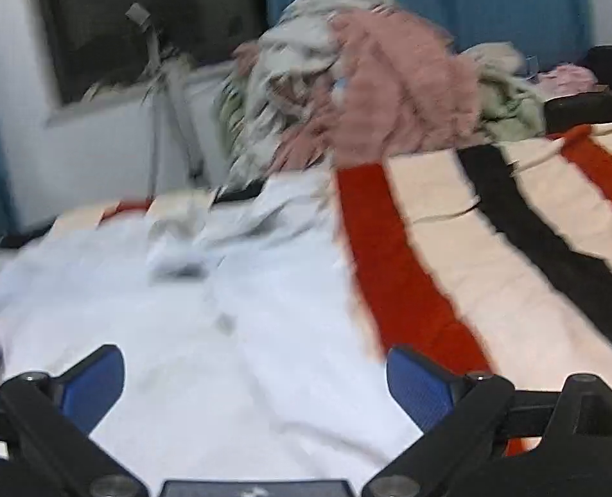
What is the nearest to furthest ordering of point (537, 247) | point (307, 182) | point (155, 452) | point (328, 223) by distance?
point (155, 452) < point (537, 247) < point (328, 223) < point (307, 182)

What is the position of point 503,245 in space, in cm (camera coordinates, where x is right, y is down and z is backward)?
(24.0, -0.3, -54.5)

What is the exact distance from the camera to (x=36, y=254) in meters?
0.620

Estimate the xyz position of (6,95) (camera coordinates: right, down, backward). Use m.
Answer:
(-1.290, -0.668, -1.704)

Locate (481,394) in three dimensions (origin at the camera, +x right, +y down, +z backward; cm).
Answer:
(3.4, 2.8, -8.5)

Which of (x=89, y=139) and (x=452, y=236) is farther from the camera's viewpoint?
(x=89, y=139)

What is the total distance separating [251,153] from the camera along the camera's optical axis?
144.1cm

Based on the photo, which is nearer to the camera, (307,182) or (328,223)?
(328,223)

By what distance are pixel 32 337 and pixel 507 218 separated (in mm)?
605

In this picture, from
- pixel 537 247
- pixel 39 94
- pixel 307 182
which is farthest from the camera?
pixel 39 94

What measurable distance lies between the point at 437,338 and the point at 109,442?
28.3 cm

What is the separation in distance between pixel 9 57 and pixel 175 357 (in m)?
1.914

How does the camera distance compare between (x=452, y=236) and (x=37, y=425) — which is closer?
(x=37, y=425)

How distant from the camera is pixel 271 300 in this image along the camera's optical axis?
0.480m

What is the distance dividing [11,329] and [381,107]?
1.045 m

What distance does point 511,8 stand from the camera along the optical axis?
1.679 metres

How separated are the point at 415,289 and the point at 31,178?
6.294 ft

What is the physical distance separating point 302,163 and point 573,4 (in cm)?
150.4

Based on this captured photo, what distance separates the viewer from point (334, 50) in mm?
1288

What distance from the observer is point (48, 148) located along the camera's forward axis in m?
1.802

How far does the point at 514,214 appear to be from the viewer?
0.608 m

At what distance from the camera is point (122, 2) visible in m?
1.711

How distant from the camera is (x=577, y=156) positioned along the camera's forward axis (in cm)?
69.8
